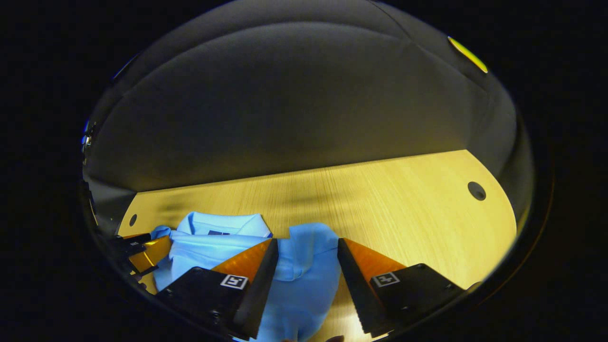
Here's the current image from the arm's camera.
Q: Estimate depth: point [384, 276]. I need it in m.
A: 0.06 meters
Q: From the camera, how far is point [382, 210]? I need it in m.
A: 0.19 meters
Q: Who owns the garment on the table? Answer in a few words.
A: Can't tell from the photo.
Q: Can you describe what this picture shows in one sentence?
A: A fisheye view shows a gripper with black and orange fingers at a light blue garment on a pale wood-look tabletop, with a dark grey panel behind it and another gripper at the left.
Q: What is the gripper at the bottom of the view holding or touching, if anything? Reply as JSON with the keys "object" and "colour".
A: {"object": "fabric garment", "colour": "light blue"}
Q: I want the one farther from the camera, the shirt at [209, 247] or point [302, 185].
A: point [302, 185]
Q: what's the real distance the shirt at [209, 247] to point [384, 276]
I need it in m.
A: 0.20 meters
